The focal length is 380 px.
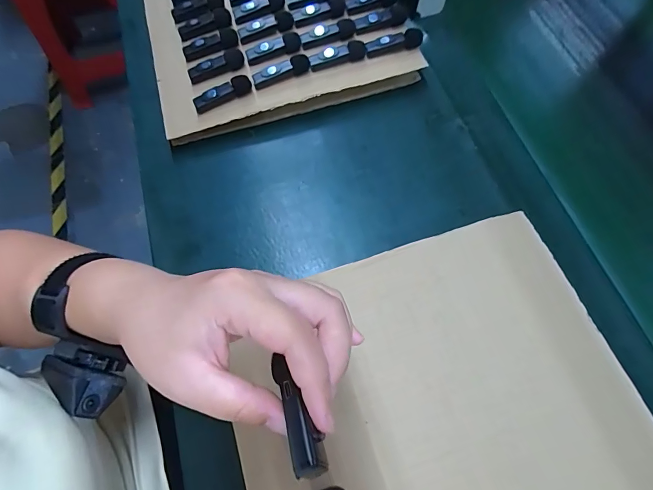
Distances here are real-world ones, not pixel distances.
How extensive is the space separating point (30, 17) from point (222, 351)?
1548mm

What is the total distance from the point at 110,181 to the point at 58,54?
0.48 metres

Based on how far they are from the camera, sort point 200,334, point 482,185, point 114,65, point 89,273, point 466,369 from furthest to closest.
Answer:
1. point 114,65
2. point 482,185
3. point 466,369
4. point 89,273
5. point 200,334

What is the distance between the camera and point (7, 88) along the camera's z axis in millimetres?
1446

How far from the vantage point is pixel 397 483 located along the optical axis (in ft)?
0.89

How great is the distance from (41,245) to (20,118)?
1490 mm

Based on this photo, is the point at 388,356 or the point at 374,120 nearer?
the point at 388,356

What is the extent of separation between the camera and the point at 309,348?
6.67 inches

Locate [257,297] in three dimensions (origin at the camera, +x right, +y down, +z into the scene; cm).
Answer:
(-3.2, 2.4, 17.4)

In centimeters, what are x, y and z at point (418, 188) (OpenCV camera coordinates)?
(9.6, -6.0, 39.5)

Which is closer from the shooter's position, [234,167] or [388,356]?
[388,356]

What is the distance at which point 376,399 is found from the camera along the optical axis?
294 millimetres

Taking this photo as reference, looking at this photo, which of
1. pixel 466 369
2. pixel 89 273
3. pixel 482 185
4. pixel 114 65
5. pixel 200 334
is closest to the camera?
pixel 200 334

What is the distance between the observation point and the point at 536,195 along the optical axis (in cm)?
38.0

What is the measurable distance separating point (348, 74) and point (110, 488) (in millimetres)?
428

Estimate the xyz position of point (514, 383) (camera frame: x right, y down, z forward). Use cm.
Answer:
(14.7, 10.9, 29.5)

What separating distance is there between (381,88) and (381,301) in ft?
0.85

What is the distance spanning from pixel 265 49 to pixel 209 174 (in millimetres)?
157

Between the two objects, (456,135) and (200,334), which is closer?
(200,334)

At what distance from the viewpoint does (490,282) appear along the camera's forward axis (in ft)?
1.07

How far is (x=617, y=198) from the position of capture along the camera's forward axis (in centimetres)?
40.2

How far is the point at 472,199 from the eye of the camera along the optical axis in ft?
1.26

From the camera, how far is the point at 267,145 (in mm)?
431
